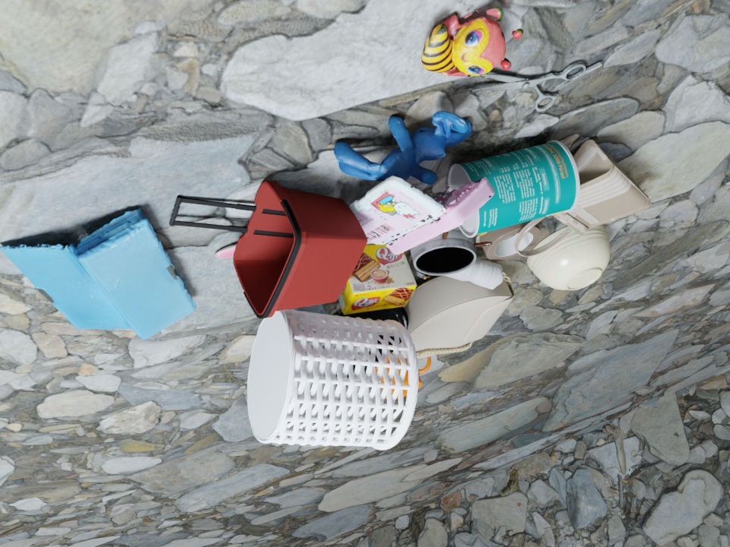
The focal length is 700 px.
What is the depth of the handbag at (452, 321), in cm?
123.4
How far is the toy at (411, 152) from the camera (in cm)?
81.6
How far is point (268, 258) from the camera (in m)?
0.775
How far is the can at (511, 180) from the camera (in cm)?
93.0
